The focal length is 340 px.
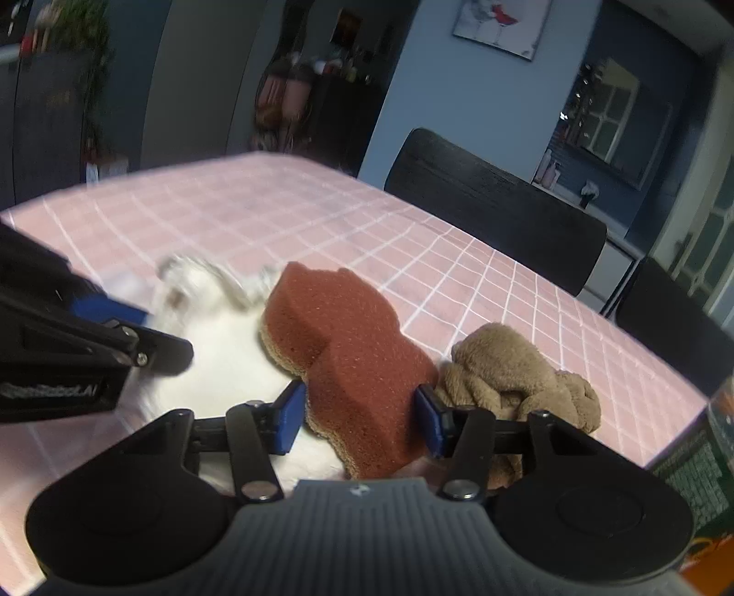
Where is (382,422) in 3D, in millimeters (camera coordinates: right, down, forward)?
(8, 46, 136)

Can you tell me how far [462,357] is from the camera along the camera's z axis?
0.15m

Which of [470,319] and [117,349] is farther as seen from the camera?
[470,319]

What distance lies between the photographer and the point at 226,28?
1.54 metres

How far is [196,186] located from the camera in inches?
14.18

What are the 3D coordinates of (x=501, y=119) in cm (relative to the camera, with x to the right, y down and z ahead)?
(67.7, -93.4, 140.4)

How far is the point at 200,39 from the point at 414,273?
2.24 metres

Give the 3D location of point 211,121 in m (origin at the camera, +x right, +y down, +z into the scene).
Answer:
(-1.058, -1.316, 1.980)

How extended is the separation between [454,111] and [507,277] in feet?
4.82

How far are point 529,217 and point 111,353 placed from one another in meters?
0.57

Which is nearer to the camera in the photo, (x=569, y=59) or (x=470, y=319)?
(x=470, y=319)

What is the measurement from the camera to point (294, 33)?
6.599 feet

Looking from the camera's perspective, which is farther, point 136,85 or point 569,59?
point 136,85

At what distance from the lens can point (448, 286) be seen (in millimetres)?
339

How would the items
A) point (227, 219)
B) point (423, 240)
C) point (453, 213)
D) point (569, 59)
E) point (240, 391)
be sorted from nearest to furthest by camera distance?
point (240, 391) → point (227, 219) → point (423, 240) → point (453, 213) → point (569, 59)

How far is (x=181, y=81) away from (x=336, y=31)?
1.57m

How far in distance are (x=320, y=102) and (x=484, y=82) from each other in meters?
1.50

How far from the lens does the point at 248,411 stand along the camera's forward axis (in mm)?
101

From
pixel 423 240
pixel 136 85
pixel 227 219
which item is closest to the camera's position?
pixel 227 219

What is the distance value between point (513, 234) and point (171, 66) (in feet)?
6.97

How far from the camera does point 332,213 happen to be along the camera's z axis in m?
0.40

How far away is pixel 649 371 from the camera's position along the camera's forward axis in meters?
0.35

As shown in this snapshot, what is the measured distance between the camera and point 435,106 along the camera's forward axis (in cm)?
152.6
